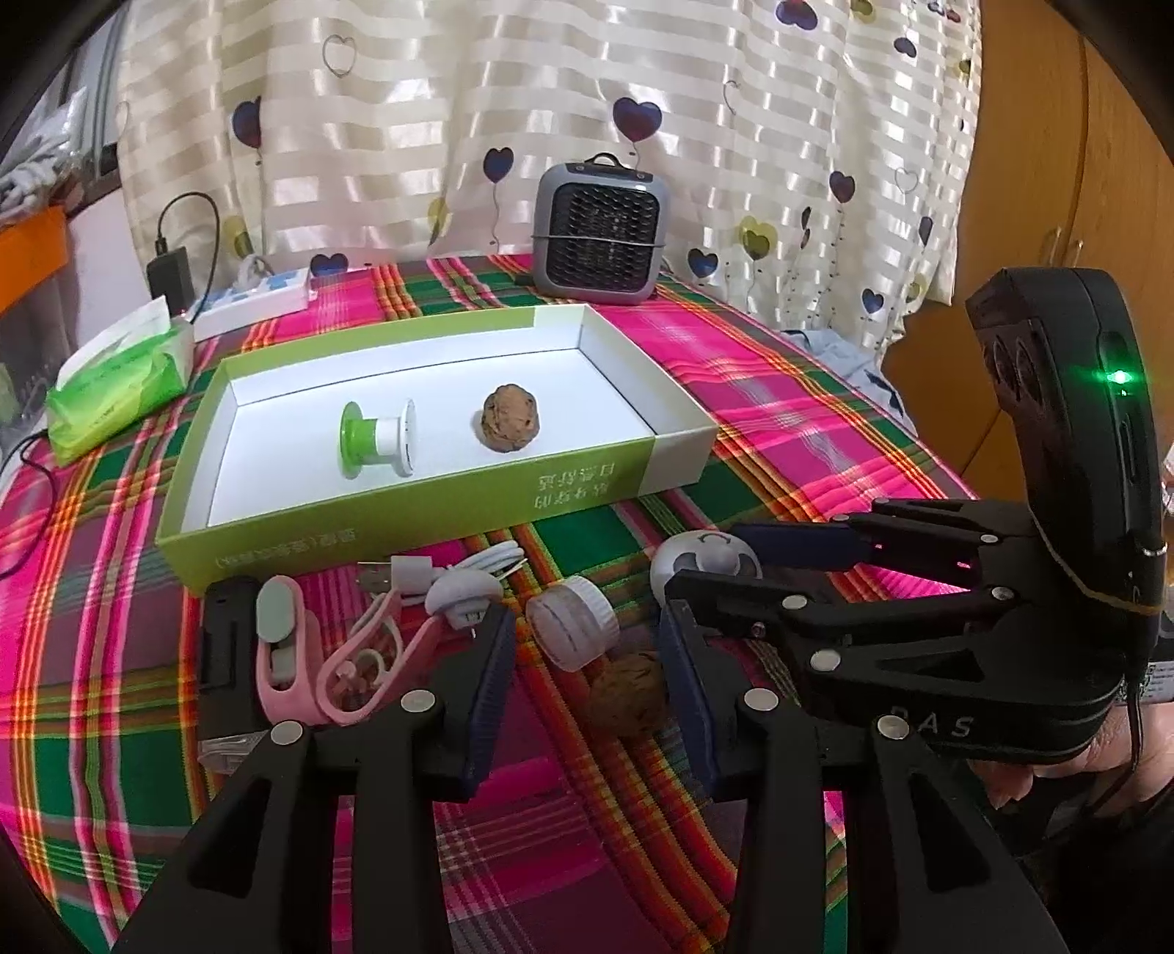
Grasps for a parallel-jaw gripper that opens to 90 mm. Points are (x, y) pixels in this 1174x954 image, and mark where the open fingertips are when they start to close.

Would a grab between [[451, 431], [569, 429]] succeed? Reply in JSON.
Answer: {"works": true}

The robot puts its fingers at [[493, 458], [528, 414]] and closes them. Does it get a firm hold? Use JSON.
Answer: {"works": true}

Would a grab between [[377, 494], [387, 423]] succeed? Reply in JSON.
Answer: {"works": true}

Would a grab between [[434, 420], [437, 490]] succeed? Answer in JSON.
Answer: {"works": false, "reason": "slips"}

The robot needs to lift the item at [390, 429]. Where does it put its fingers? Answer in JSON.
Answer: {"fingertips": [[324, 468], [444, 441]]}

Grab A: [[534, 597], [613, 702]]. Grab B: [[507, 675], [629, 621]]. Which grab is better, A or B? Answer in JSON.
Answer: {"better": "B", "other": "blocked"}

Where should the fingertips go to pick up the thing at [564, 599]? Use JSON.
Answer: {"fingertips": [[509, 672], [620, 614]]}

